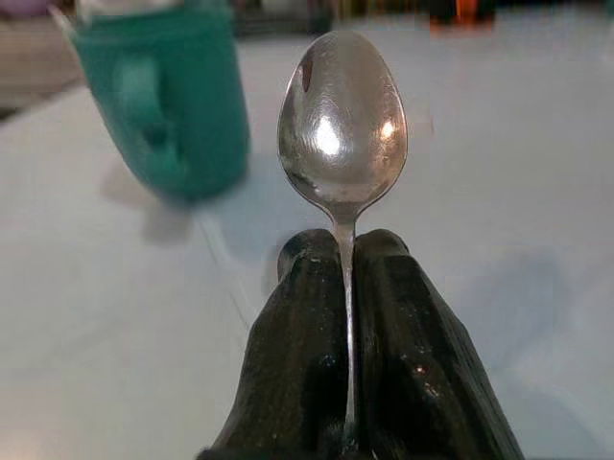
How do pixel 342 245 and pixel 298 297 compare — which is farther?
pixel 342 245

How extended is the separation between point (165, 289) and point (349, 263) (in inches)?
4.37

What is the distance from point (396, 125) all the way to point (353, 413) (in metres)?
0.08

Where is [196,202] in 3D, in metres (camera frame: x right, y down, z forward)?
(-0.065, -0.013, 0.227)

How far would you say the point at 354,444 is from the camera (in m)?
0.07

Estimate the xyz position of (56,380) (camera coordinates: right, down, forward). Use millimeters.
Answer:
(-93, 58, 143)

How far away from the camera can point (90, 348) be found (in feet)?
0.50

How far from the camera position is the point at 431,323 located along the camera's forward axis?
0.06 m

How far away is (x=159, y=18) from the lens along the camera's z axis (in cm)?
15.9

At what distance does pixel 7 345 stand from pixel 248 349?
0.15m

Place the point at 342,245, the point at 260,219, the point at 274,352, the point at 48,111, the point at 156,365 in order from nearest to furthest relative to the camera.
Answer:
the point at 274,352, the point at 342,245, the point at 156,365, the point at 260,219, the point at 48,111

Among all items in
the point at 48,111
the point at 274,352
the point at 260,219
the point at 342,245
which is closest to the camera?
the point at 274,352

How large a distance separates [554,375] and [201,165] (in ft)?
0.56

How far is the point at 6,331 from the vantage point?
16.5cm

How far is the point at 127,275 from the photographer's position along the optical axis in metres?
0.18

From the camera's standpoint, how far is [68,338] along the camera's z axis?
15.8 cm

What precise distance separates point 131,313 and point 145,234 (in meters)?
0.06

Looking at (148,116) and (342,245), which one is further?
(148,116)

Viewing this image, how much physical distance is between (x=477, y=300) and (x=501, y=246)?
37 millimetres

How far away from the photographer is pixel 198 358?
0.475 ft

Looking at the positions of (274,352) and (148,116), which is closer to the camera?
(274,352)

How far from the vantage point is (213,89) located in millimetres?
181

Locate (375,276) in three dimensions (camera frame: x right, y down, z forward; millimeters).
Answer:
(13, 10, 73)
